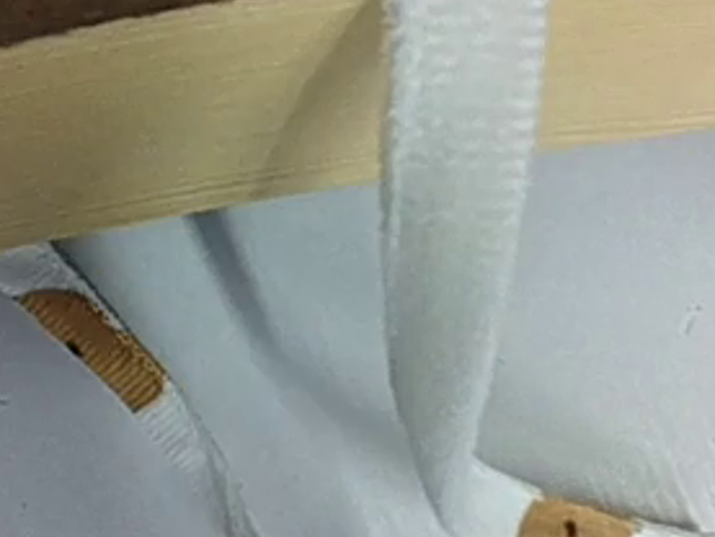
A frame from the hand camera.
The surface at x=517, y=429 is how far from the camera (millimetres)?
159 mm
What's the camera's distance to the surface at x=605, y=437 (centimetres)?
16.0 cm
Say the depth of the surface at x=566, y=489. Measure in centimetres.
15.7 cm
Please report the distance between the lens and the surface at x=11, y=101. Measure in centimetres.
7.0 cm
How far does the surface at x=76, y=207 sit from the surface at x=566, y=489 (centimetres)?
10.5 cm
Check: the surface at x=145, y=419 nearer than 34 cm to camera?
Yes
